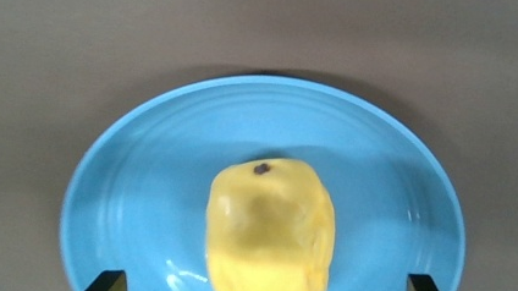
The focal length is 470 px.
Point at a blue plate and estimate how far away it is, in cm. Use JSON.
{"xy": [134, 206], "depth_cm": 23.7}
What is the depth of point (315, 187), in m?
0.204
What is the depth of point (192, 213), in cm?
24.2
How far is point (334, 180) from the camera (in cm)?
23.4
